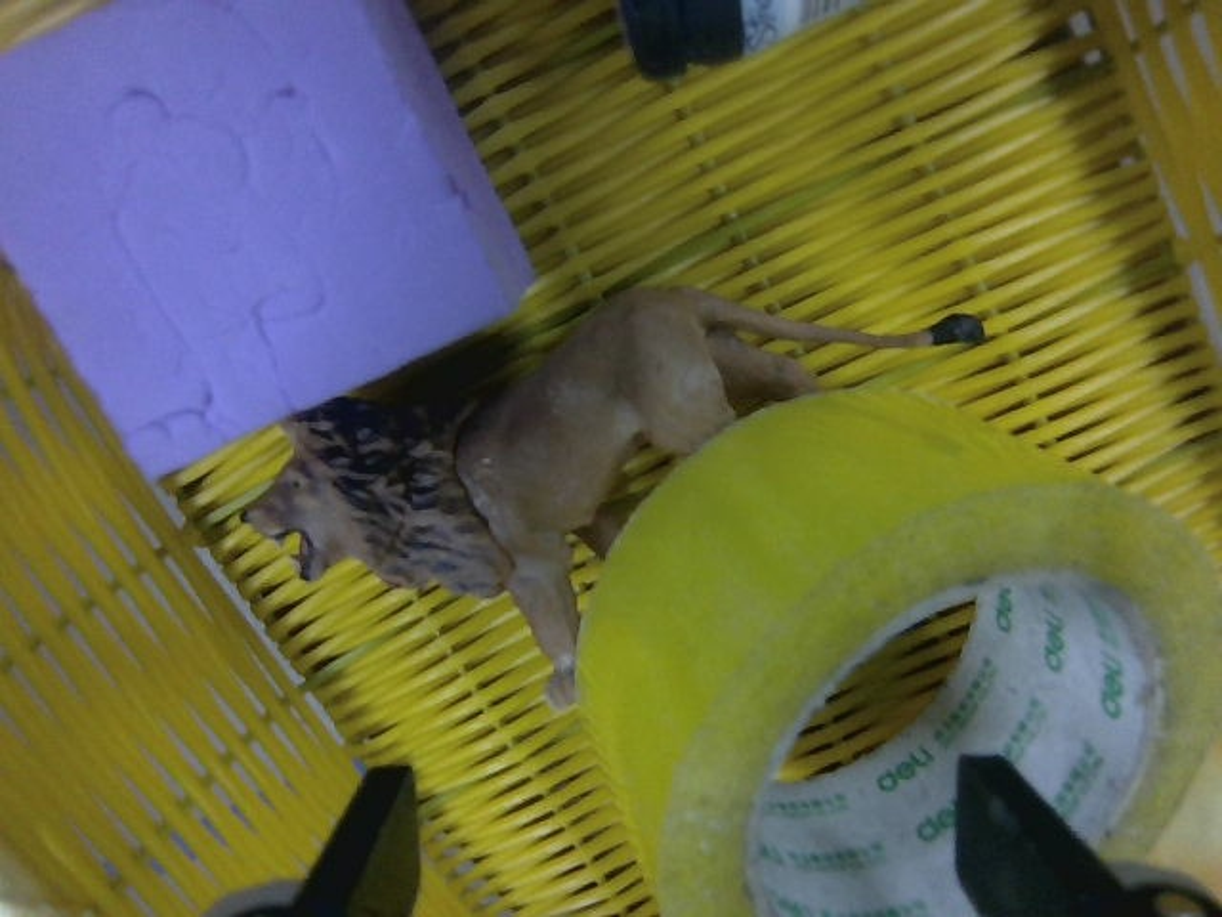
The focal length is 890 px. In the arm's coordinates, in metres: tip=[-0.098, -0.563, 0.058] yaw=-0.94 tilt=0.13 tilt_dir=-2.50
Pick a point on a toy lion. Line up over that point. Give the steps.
Toy lion: at (554, 440)
Spot straight below the gripper: (681, 781)
Offset right in the picture: about -0.021 m
Offset up in the picture: about 0.060 m
Picture right, in the arm's axes = (cos(yaw), sin(yaw)) = (cos(-0.94), sin(-0.94)) = (0.590, -0.808)
Picture up, in the arm's axes = (-sin(yaw), cos(yaw)) = (0.808, 0.590)
Move = offset right * picture right + offset up * picture up = -0.021 * (0.590, -0.808) + 0.060 * (0.808, 0.590) = (0.036, 0.052) m
Target = tip + move = (-0.098, -0.563) + (0.036, 0.052) = (-0.062, -0.511) m
Length of the move = sqrt(0.036^2 + 0.052^2) = 0.063 m
Already lined up (within 0.02 m)? 0.063 >= 0.02, so no
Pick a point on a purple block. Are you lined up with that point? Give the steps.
Purple block: at (230, 213)
Spot straight below the gripper: (681, 781)
Offset right in the picture: about -0.061 m
Offset up in the picture: about 0.101 m
Picture right, in the arm's axes = (cos(yaw), sin(yaw)) = (cos(-0.94), sin(-0.94)) = (0.590, -0.808)
Picture up, in the arm's axes = (-sin(yaw), cos(yaw)) = (0.808, 0.590)
Move = offset right * picture right + offset up * picture up = -0.061 * (0.590, -0.808) + 0.101 * (0.808, 0.590) = (0.046, 0.109) m
Target = tip + move = (-0.098, -0.563) + (0.046, 0.109) = (-0.052, -0.454) m
Length of the move = sqrt(0.046^2 + 0.109^2) = 0.118 m
Lined up (within 0.02 m)? 0.118 >= 0.02, so no
